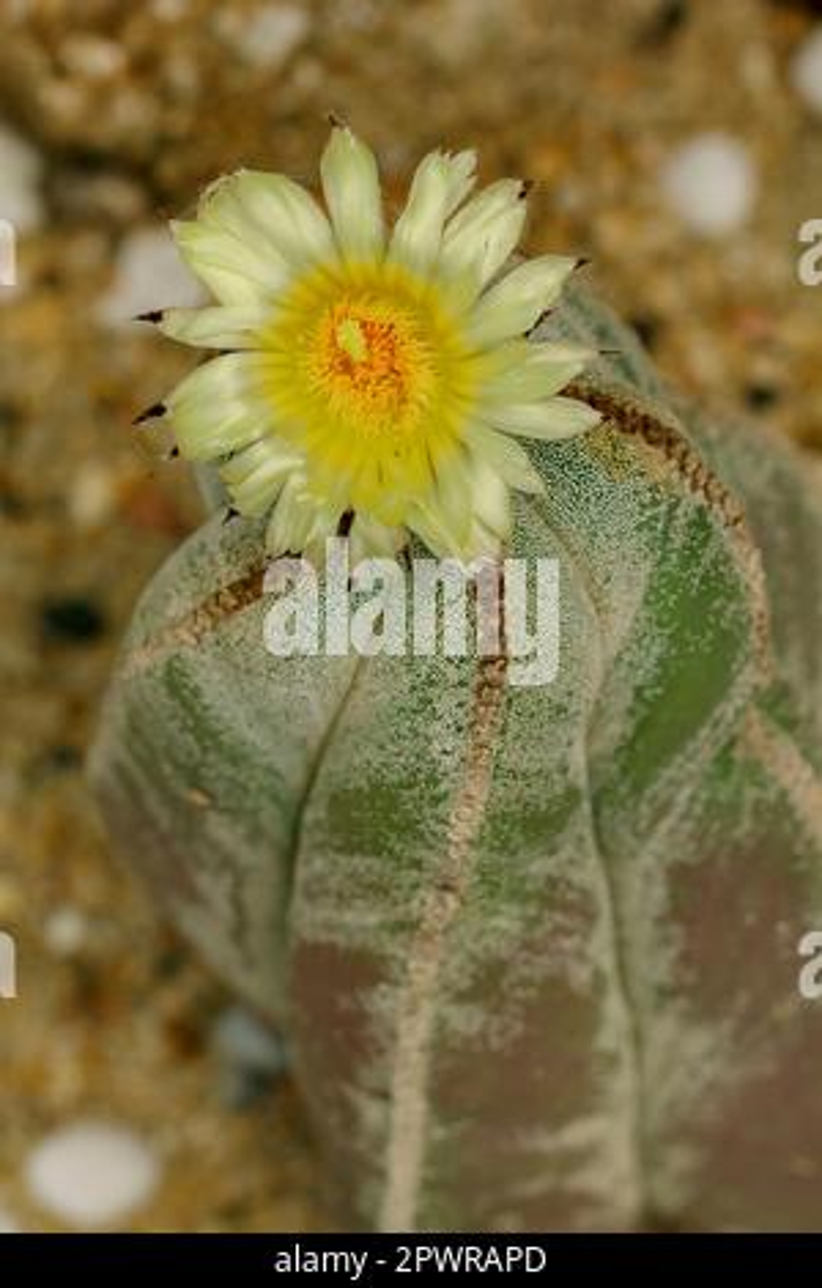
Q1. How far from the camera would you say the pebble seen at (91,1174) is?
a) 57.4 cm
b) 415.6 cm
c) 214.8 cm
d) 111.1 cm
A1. a

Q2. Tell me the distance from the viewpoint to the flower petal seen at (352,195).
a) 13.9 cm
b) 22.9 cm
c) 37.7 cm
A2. c

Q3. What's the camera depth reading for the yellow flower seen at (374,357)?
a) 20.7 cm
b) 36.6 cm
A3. b

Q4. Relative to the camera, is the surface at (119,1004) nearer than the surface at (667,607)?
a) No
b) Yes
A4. a

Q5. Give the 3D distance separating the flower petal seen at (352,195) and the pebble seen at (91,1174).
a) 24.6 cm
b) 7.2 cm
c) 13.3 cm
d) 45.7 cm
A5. a

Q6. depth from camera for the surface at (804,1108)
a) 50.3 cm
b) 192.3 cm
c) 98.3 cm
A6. a

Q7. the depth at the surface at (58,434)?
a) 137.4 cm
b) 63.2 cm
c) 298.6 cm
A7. b

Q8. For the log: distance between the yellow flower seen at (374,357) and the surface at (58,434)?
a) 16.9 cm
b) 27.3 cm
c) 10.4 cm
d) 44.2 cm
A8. b

